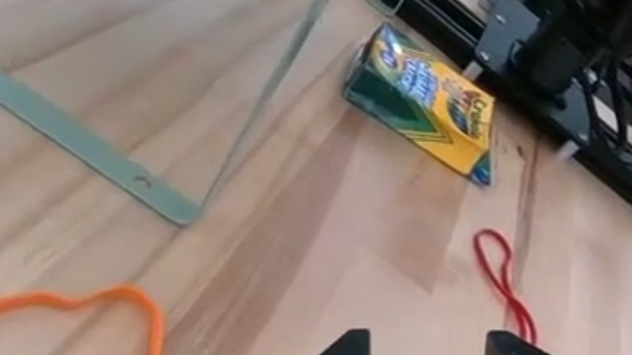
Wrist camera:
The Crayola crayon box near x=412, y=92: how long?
10.2 cm

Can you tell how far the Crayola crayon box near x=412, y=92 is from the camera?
37.6 cm

